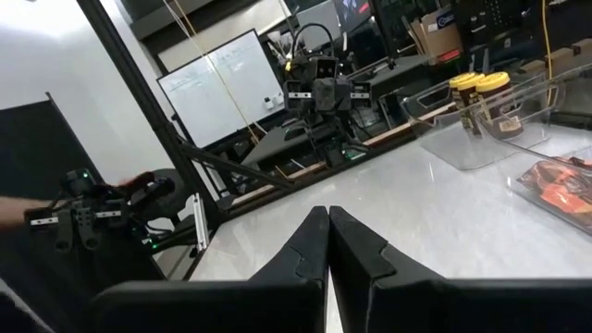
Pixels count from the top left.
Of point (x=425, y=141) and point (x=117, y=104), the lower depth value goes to point (x=425, y=141).
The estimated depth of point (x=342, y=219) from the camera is 0.09 metres.
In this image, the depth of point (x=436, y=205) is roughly 0.45 metres.
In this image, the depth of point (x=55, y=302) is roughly 1.82 metres.
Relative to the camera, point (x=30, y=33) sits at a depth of 2.25 metres.
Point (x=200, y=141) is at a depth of 3.39 metres.
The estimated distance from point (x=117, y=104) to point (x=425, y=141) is 2.95 metres.
